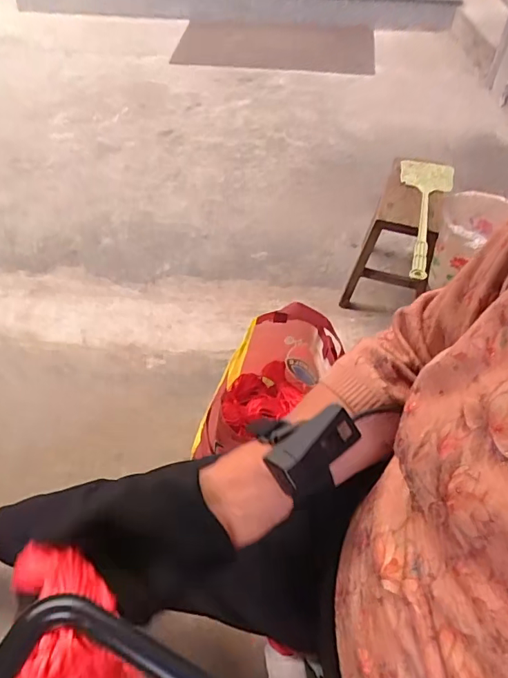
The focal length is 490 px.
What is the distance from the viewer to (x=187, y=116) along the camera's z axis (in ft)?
6.198

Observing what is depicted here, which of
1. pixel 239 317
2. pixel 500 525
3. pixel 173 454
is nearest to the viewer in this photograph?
pixel 500 525

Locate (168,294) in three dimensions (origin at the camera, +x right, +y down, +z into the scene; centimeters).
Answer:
(-23.8, -12.3, 134.1)

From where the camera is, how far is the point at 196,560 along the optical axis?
34.8cm

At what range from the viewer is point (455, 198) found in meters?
1.164

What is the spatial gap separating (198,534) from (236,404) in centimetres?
52.8

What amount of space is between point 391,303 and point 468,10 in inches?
67.12

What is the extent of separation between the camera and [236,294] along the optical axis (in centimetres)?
130.7

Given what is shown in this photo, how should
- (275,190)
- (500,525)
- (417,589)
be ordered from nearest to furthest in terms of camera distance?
(500,525), (417,589), (275,190)

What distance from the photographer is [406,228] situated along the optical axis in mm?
1018

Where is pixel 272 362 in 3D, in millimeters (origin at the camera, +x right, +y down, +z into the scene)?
(36, 45, 917)

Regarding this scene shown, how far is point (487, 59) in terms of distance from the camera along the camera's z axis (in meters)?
2.099

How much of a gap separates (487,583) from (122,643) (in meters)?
0.190

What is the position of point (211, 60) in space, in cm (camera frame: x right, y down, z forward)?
(-19.9, -130.8, 227.9)

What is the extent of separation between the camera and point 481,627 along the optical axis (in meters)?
0.219

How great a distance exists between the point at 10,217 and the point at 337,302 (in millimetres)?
1142

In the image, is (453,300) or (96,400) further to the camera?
(96,400)

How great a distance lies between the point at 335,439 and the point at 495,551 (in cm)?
14.0

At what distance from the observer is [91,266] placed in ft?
4.635

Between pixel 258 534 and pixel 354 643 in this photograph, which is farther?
pixel 258 534

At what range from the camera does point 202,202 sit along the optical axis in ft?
5.231

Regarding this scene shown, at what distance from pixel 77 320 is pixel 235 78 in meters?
1.329

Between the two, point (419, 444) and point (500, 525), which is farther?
point (419, 444)
